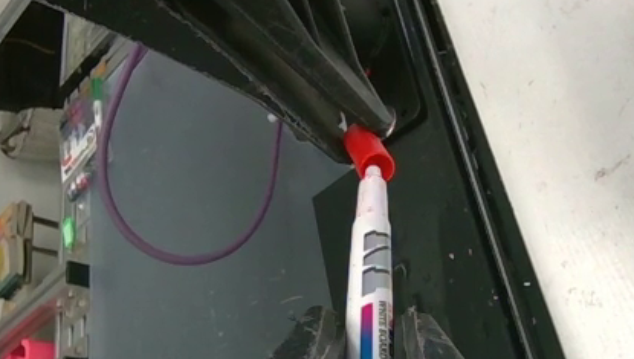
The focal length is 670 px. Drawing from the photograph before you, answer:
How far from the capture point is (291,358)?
107 mm

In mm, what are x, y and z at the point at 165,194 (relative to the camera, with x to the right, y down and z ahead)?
(-162, 18, 742)

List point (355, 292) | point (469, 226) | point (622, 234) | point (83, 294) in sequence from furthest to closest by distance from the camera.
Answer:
point (83, 294) → point (469, 226) → point (622, 234) → point (355, 292)

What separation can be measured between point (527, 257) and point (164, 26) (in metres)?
0.268

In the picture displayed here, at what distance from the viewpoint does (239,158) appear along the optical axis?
2.156 ft

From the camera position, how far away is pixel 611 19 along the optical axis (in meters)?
0.402

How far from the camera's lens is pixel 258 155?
24.87 inches

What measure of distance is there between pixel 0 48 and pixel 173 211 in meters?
1.010

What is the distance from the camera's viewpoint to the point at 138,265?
2.427 feet

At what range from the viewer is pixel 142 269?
2.392ft

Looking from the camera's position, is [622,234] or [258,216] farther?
[258,216]

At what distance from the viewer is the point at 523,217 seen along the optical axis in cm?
40.4

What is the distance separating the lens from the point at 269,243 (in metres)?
0.580

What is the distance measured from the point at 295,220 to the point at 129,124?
385 millimetres

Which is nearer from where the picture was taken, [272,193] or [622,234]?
[622,234]

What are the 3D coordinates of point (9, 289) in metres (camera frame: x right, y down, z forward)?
(-0.991, 0.362, 2.225)

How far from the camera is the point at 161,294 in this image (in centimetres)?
68.5

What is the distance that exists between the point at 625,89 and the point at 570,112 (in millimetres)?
35

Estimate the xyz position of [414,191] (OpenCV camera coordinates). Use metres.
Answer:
(0.071, 0.009, 0.476)

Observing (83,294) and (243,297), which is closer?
(243,297)

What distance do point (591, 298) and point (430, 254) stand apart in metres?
0.122

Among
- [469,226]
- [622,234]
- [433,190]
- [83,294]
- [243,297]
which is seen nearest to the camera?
[622,234]

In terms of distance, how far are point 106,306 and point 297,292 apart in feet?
1.068
